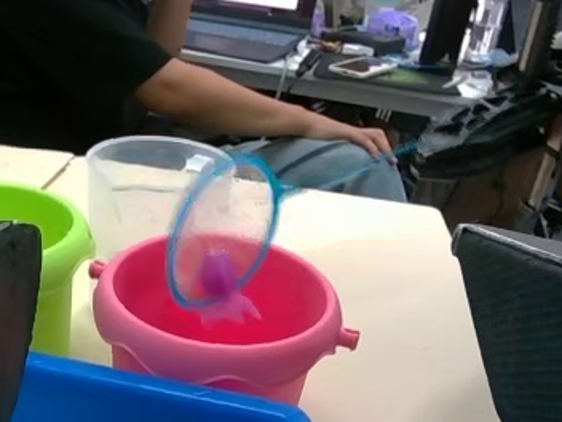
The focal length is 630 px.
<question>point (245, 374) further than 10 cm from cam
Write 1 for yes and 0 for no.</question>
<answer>1</answer>
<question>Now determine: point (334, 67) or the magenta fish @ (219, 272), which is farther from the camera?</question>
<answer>Point (334, 67).</answer>
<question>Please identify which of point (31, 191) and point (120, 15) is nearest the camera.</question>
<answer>Point (31, 191).</answer>
